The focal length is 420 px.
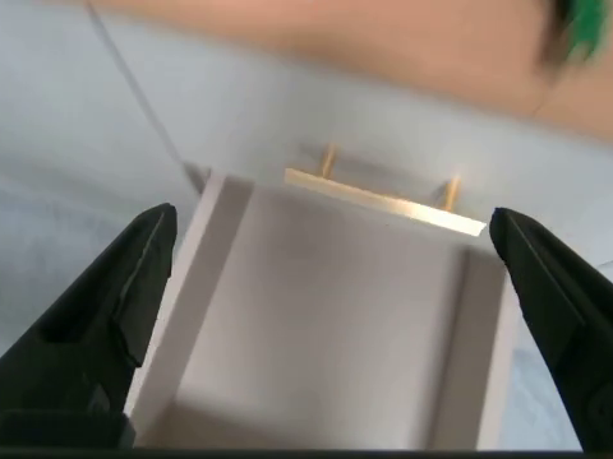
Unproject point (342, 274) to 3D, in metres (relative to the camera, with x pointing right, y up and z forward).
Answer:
(0.051, -0.062, 0.575)

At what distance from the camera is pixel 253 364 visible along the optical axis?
54.3cm

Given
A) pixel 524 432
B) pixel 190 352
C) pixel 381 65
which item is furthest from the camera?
pixel 524 432

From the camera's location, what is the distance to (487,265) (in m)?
0.494

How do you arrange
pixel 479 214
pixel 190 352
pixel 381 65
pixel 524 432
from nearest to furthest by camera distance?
pixel 381 65
pixel 479 214
pixel 190 352
pixel 524 432

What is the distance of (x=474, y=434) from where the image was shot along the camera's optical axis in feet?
1.355

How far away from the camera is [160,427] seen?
19.45 inches

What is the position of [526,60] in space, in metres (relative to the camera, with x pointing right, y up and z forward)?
(0.107, 0.082, 0.202)

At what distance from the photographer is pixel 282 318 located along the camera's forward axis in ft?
1.843

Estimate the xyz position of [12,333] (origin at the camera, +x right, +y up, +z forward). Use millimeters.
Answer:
(-644, -228, 910)

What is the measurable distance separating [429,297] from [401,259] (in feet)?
0.208

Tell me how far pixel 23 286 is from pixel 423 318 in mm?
887

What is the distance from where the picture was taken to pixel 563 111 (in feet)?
0.632

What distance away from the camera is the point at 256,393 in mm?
533

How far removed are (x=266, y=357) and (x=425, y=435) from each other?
0.727 feet

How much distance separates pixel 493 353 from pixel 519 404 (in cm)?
51.1

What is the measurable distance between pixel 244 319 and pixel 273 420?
0.131 m

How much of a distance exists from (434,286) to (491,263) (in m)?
0.103

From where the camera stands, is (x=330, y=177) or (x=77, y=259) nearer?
(x=330, y=177)

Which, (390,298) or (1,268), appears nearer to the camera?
(390,298)

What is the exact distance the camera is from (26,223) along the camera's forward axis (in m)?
0.990

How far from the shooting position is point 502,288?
1.433 feet

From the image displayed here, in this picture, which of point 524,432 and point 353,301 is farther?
point 524,432
